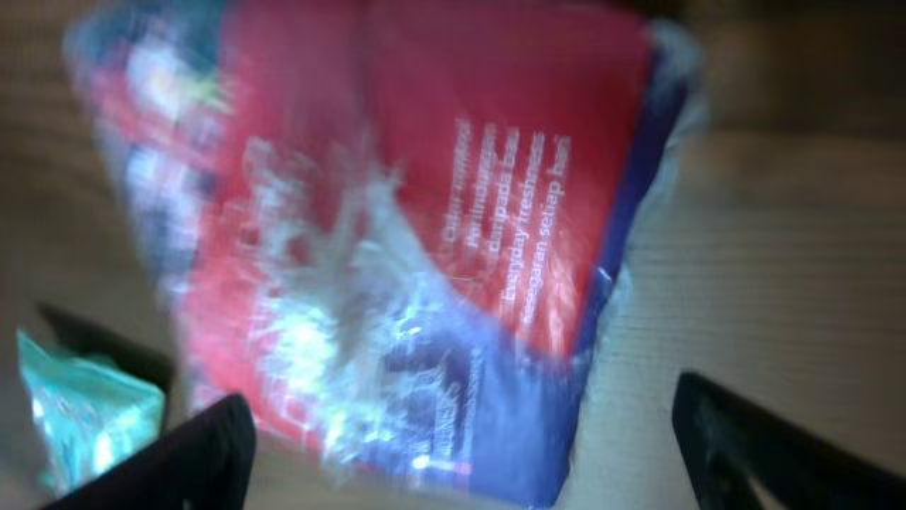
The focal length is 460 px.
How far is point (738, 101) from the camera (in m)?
0.11
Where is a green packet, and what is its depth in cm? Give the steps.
Position in the image: (95, 405)
Edges: (32, 415), (152, 385)
Apparent size = √((152 - 32)² + (415 - 385)²) = 124 px
True size ≈ 6.9 cm
Distance from the camera = focal length · true size / apparent size = 460 · 6.9 / 124 = 25.6 cm
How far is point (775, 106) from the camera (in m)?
0.11
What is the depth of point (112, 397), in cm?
23.6
